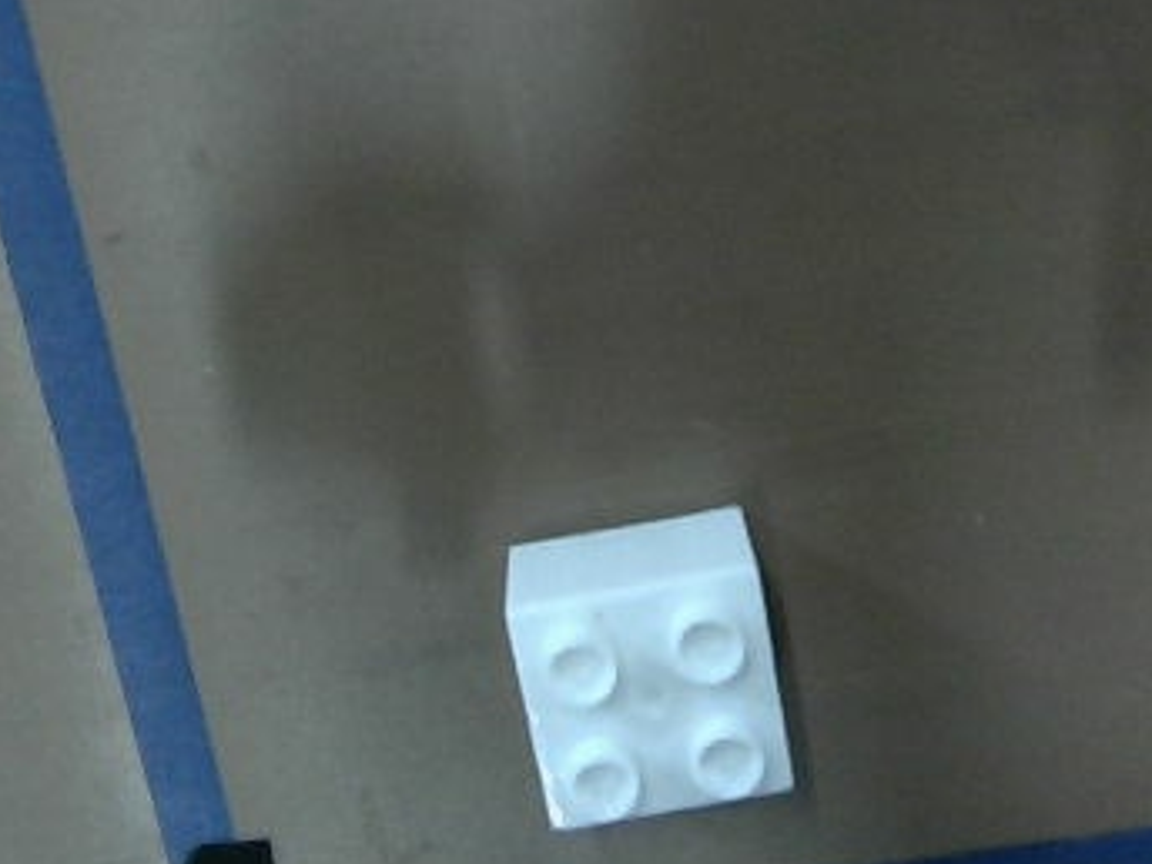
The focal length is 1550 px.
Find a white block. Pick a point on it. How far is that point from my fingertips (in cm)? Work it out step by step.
Where the fingertips would meet: at (758, 854), depth ≈ 16.0 cm
White block: at (641, 627), depth ≈ 19.3 cm
Forward = object depth - fingertip depth = 19.3 - 16.0 = 3.3 cm
Right of the fingertips ≈ -1.2 cm
Down from the fingertips ≈ -1.6 cm
Distance = sqrt(forward^2 + right^2 + down^2) = sqrt(3.3^2 + (-1.2)^2 + (-1.6)^2) = 3.9 cm
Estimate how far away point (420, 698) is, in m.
0.215
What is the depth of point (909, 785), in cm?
22.2
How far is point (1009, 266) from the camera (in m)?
0.201
